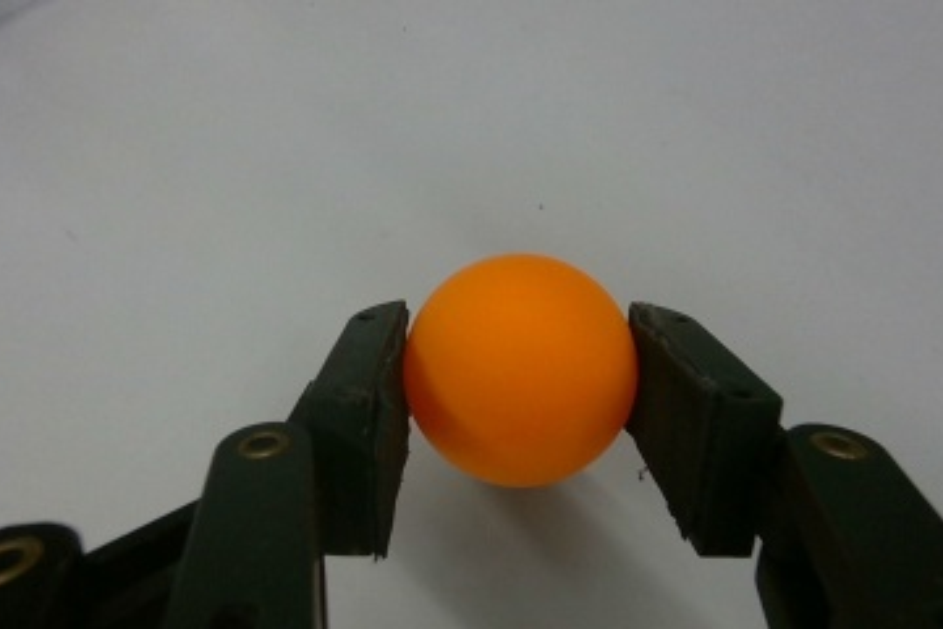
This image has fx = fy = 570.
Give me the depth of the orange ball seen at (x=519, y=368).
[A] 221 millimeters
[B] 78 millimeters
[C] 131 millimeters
[B]
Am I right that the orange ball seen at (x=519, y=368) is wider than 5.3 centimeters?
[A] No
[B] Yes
[A]
